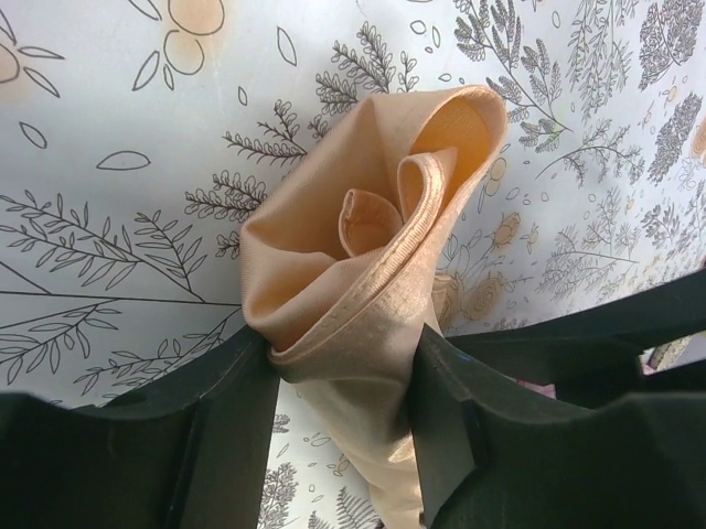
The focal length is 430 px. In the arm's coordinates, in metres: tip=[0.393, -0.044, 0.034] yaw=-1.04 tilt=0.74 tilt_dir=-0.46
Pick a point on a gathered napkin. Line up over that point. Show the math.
Gathered napkin: at (342, 248)
Where the gripper would land: (315, 301)
Error right in the picture ≈ 0.002 m
Error up in the picture ≈ 0.027 m
Picture right, in the arm's axes = (cos(yaw), sin(yaw)) = (cos(-1.04), sin(-1.04)) = (0.506, -0.862)
Picture up, in the arm's axes = (-sin(yaw), cos(yaw)) = (0.862, 0.506)
Move = error right · picture right + error up · picture up = 0.002 · (0.506, -0.862) + 0.027 · (0.862, 0.506) = (0.024, 0.012) m
New position = tip + move = (0.393, -0.044) + (0.024, 0.012) = (0.417, -0.032) m
Length of the move = √(0.024² + 0.012²) = 0.027 m
Lined up before the move (within 0.02 m)? 0.027 ≥ 0.02, so no
